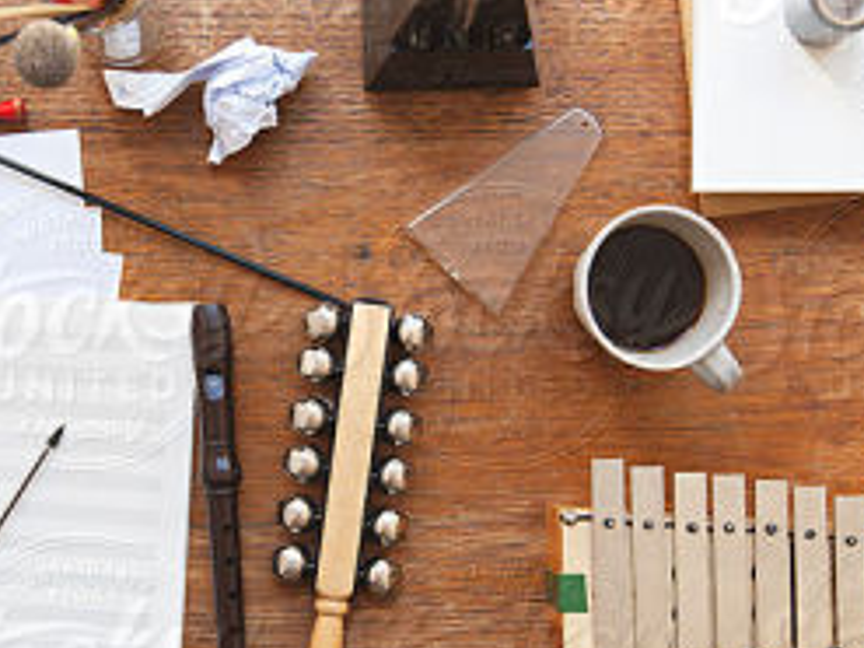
<question>wondering how long the clear plastic triangle at (508, 208) is
In inches, please. Round it. Say it as you would aloud.</question>
<answer>Five inches</answer>
